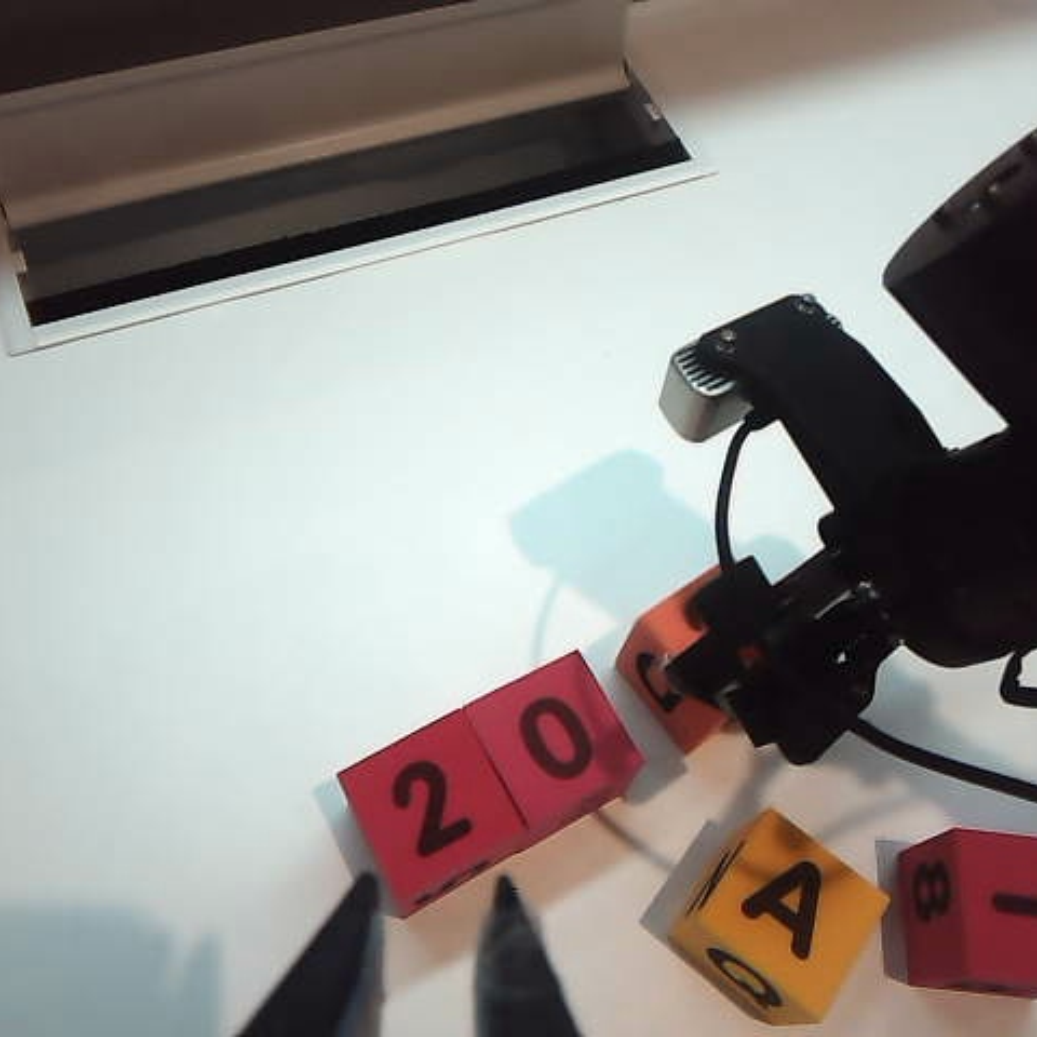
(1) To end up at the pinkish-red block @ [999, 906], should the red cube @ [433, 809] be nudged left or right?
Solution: right
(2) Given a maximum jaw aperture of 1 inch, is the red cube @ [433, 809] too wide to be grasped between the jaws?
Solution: yes
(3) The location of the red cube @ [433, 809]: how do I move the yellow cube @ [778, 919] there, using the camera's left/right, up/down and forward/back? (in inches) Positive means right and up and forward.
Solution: -4.7, 1.4, 0.3
